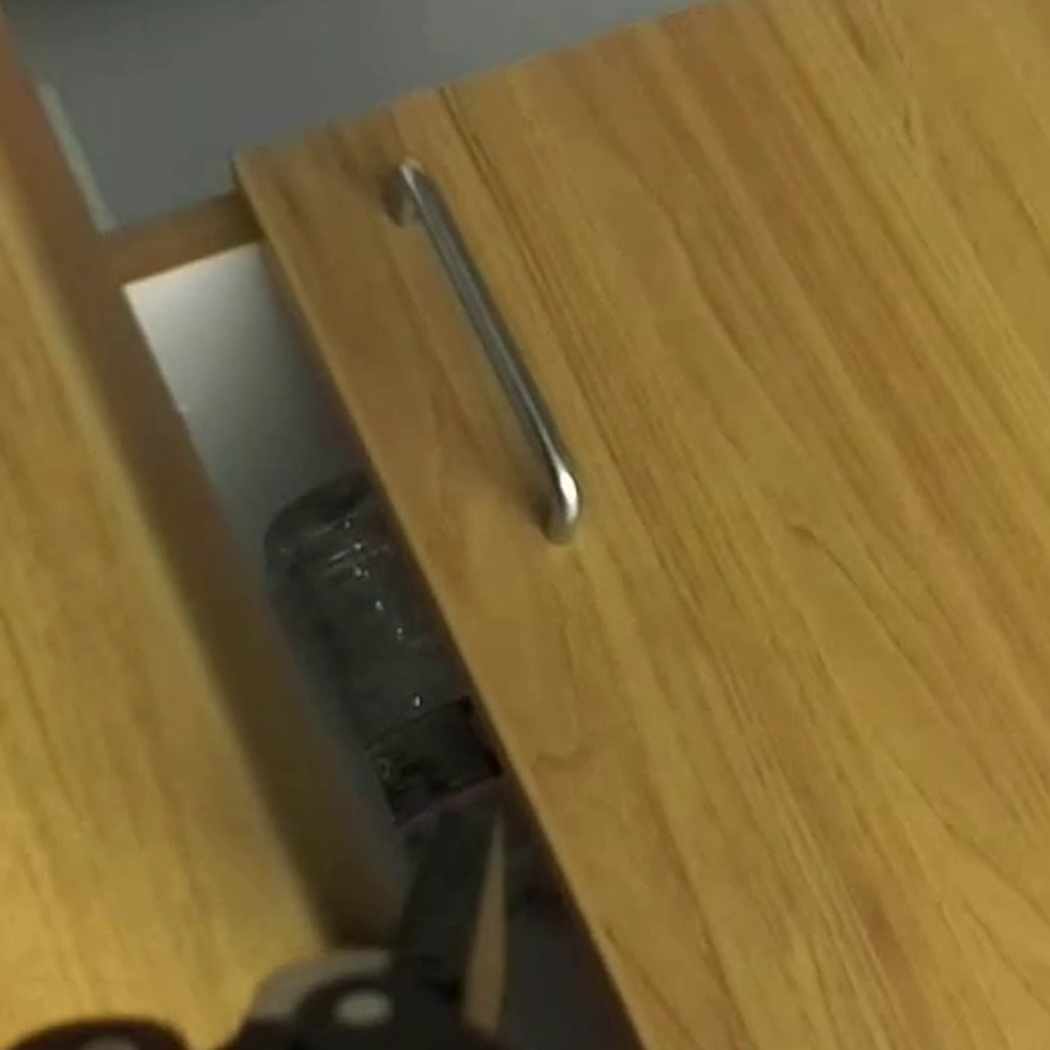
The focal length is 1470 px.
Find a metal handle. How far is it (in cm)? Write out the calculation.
Pixel: (416, 201)
Opposite edges: (400, 167), (575, 531)
Apparent size = sqrt((575 - 400)^2 + (531 - 167)^2) = 404 px
Real size ≈ 10.5 cm
Distance = focal length * real size / apparent size = 1470 * 10.5 / 404 = 38.2 cm
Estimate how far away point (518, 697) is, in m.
0.37
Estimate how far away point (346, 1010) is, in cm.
11.4
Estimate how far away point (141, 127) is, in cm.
79.3
